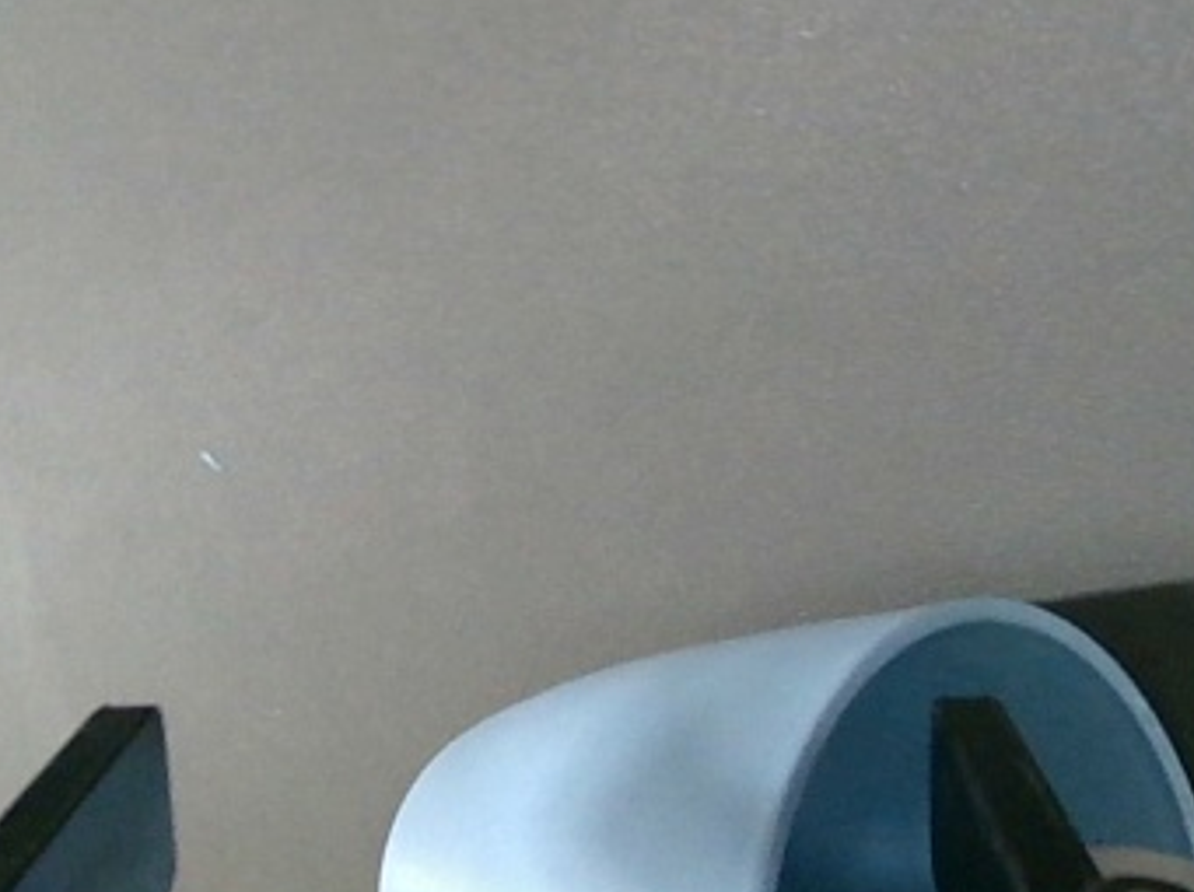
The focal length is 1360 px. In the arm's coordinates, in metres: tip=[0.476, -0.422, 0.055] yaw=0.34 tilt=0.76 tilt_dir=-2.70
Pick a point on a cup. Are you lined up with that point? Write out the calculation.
Cup: at (632, 858)
Going straight down, the gripper lands at: (565, 788)
Gap right in the image ≈ 0.017 m
Gap up in the image ≈ 0.000 m
Image right, in the arm's axes = (cos(yaw), sin(yaw)) = (cos(0.34), sin(0.34)) = (0.943, 0.333)
Image up, in the arm's axes = (-sin(yaw), cos(yaw)) = (-0.333, 0.943)
Move = gap right × image right + gap up × image up = 0.017 × (0.943, 0.333) + 0.000 × (-0.333, 0.943) = (0.016, 0.006) m
New position = tip + move = (0.476, -0.422) + (0.016, 0.006) = (0.492, -0.416) m
Distance to move = √(0.016² + 0.006²) = 0.017 m
Lined up (within 0.02 m)? 0.017 < 0.02, so yes
